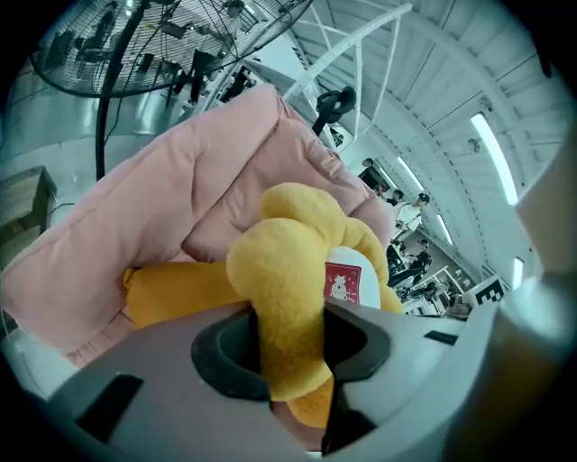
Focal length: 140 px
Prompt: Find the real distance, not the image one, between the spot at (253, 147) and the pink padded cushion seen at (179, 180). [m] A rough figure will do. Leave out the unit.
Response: 0.21

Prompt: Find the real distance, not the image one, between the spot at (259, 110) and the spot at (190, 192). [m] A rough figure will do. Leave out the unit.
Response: 0.27

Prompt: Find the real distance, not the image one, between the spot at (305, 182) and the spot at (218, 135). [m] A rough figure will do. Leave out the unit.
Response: 0.25

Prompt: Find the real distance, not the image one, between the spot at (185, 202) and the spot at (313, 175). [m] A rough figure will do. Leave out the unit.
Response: 0.33

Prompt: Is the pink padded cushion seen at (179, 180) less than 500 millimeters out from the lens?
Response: yes

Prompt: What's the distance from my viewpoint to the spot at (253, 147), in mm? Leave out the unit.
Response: 330

